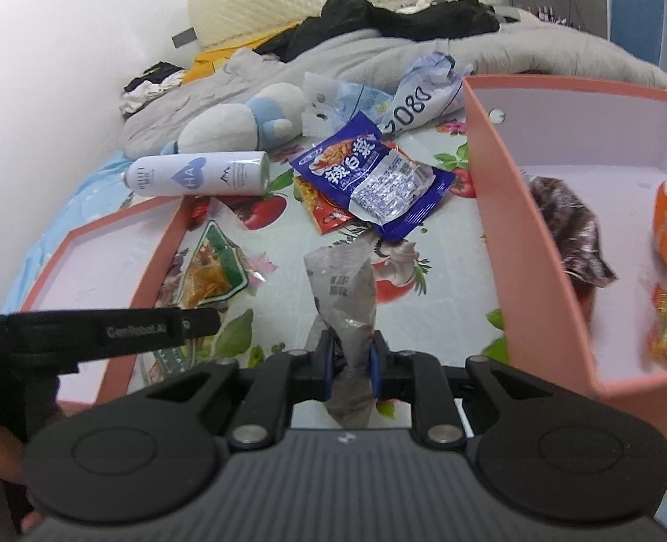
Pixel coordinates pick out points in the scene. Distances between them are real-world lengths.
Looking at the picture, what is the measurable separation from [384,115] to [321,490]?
484 mm

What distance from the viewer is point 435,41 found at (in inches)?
21.83

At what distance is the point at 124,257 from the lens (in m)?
0.42

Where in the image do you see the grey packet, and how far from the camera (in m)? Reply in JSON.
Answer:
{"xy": [343, 290], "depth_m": 0.123}

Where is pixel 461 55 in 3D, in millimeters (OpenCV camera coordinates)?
(244, -416, 509)

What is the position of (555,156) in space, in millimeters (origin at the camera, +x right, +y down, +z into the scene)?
(267, -137, 320)

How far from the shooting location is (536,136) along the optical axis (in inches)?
12.25

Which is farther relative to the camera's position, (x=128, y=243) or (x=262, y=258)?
(x=128, y=243)

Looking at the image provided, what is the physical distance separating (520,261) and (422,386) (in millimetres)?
119

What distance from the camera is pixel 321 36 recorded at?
718 millimetres

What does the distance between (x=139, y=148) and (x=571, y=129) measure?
2.993 ft

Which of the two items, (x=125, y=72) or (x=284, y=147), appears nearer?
(x=284, y=147)

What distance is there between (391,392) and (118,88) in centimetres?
214.2

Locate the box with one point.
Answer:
(496,232)

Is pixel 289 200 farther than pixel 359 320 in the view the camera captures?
Yes

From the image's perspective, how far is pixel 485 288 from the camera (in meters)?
0.25

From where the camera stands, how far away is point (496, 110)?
12.01 inches

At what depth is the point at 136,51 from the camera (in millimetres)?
1519

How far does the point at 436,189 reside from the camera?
1.085ft
